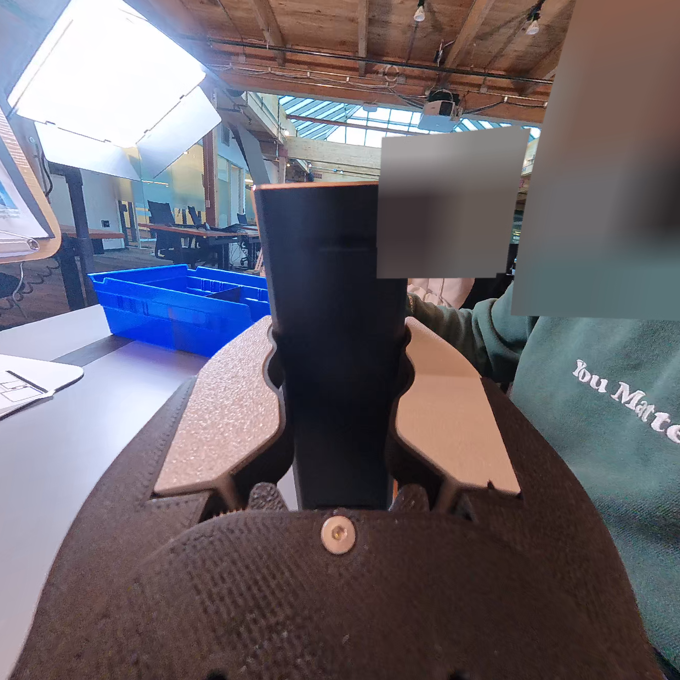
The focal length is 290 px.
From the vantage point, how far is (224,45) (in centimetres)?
418.1

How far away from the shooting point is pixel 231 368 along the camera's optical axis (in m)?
0.094

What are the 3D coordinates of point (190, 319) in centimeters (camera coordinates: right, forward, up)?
(-22.7, 43.2, 3.1)

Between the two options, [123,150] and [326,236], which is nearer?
[326,236]

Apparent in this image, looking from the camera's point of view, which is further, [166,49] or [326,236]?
[166,49]

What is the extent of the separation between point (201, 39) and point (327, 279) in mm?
5818

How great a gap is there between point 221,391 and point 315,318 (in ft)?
0.128

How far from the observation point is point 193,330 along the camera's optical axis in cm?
44.0

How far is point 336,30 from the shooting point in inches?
150.33

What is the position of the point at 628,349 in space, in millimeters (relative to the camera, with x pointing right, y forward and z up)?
(242, 239, -8)

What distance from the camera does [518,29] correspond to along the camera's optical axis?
11.106 feet

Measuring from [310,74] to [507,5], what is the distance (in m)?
2.592

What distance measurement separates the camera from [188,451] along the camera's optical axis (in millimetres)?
68

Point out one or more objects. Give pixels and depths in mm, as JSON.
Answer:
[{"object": "white card", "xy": [29, 383], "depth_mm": 334}, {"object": "grey table", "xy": [73, 441], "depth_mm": 269}, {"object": "long black USB hub", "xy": [331, 331], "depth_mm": 104}, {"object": "green sweatshirt", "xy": [607, 423], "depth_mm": 234}, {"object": "blue plastic bin", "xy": [176, 305], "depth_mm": 426}]

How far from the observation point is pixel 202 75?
556 millimetres

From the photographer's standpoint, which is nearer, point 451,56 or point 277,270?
point 277,270

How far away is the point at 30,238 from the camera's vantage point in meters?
0.318

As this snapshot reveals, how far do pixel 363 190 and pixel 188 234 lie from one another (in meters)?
3.688
